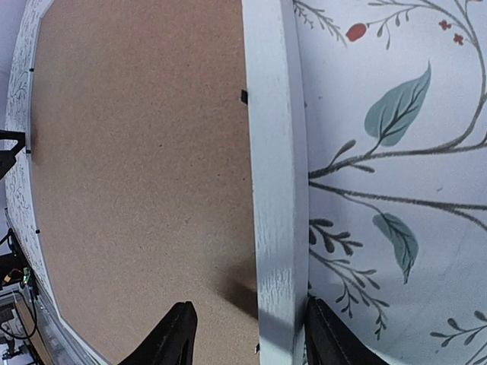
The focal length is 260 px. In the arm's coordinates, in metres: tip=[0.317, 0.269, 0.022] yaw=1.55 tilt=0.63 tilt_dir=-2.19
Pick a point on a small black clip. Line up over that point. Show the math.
Small black clip: at (244, 95)
Spot straight below the gripper: (253, 309)
Error right in the image ≈ -0.006 m
Error up in the image ≈ 0.084 m
Image right, in the arm's axes = (cos(yaw), sin(yaw)) = (cos(1.55), sin(1.55)) = (0.021, 1.000)
Image up, in the arm's axes = (-sin(yaw), cos(yaw)) = (-1.000, 0.021)
Move = error right × image right + error up × image up = -0.006 × (0.021, 1.000) + 0.084 × (-1.000, 0.021) = (-0.084, -0.004) m
New position = tip + move = (0.317, 0.269) + (-0.084, -0.004) = (0.233, 0.265) m
Length of the move = √((-0.084)² + (-0.004)²) = 0.084 m
Already lined up (within 0.02 m)? 0.084 ≥ 0.02, so no
